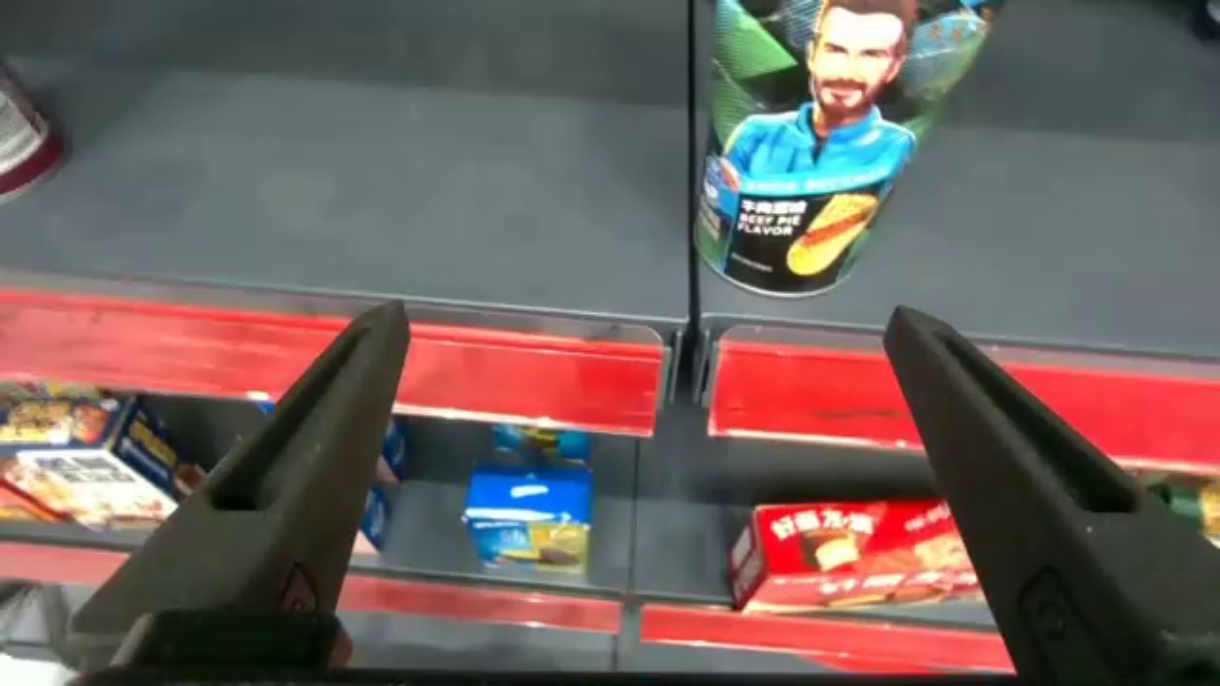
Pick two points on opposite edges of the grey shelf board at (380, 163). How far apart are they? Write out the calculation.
True span ≈ 28.7 cm
Opposite edges: (65, 163), (687, 163)
Apparent span = 687 − 65 = 622 px
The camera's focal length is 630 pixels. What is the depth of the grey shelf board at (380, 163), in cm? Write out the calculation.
Distance from the camera = focal length × true span / apparent span = 630 × 28.7 / 622 = 29.1 cm
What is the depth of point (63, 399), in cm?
48.3
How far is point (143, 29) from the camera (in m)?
0.352
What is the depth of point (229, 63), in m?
0.336
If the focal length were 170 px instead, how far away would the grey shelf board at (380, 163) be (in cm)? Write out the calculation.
Distance from the camera = focal length × true span / apparent span = 170 × 28.7 / 622 = 7.8 cm
